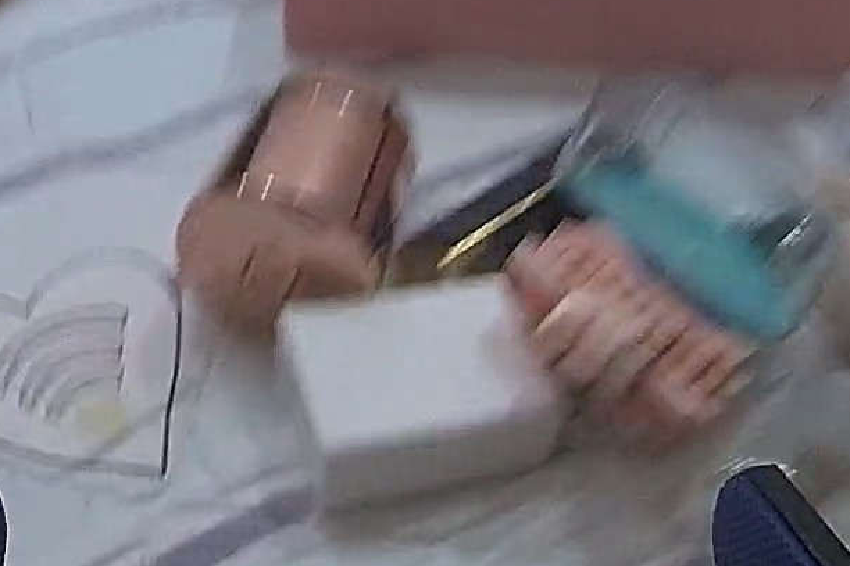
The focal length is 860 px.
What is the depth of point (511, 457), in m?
0.16
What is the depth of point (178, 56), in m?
0.27
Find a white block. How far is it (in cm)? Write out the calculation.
Pixel: (421, 387)
Edges: (306, 410), (534, 359)
Apparent span = sqrt((534 - 306)^2 + (410 - 359)^2) = 234 px
Actual span: about 4.4 cm
Distance from the camera = focal length * actual span / apparent span = 860 * 4.4 / 234 = 16.2 cm
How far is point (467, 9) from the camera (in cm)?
26.8
